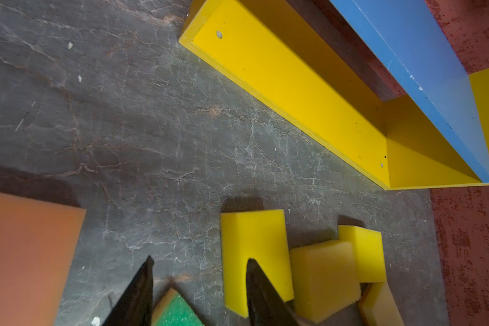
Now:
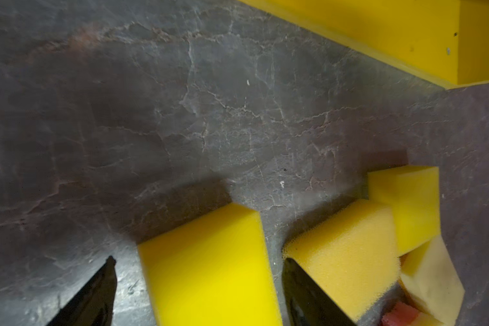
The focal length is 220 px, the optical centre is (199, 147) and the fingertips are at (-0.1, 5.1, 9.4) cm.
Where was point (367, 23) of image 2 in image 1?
[334, 136]
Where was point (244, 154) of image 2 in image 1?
[271, 185]
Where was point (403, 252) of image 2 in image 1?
[362, 281]
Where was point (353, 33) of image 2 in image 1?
[327, 140]
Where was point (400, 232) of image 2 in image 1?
[359, 268]
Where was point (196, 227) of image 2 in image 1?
[250, 212]
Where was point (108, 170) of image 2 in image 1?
[213, 170]
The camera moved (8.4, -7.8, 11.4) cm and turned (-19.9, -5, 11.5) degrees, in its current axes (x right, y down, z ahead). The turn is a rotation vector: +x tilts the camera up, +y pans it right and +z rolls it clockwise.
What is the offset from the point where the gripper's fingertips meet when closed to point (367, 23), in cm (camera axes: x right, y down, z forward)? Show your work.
Same point in image 1: (334, 136)
Lens distortion: small
Corrected for the turn = (334, 136) rotated by (19.9, 5, -11.5) degrees = (365, 16)
Parallax in y = 16 - 23 = -7 px, too small to triangulate
Estimated depth ≈ 20.4 cm
Right of the camera ≈ 15.7 cm
Down from the camera ≈ -10.8 cm
From the fingertips = (right, down, depth) - fingertips = (15.7, -10.8, 20.4) - (-0.1, 5.1, 9.4) = (15.8, -15.9, 11.0) cm
Between the fingers? no
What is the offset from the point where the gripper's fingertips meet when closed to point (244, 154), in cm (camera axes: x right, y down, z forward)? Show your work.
Same point in image 1: (271, 185)
Lens distortion: small
Corrected for the turn = (271, 185) rotated by (19.9, 5, -11.5) degrees = (293, 90)
Parallax in y = 90 - 154 = -64 px
Pixels from centre = 90 - 147 = -57 px
Depth = (focal length · move down - pixels from centre · move ahead) / parallax = (220 · (-7.8) - (-57) · 11.4) / (-64) = (-1716 - (-649.8)) / (-64) = -1066.2 / (-64) = 16.7 cm
Right of the camera = (x - centre x) · depth / focal length = (244 - 199) · 16.7 / 220 = 3.4 cm
Down from the camera = (y - centre y) · depth / focal length = (154 - 147) · 16.7 / 220 = 0.5 cm
From the fingertips = (right, down, depth) - fingertips = (3.4, 0.5, 16.7) - (-0.1, 5.1, 9.4) = (3.5, -4.6, 7.3) cm
Between the fingers? no
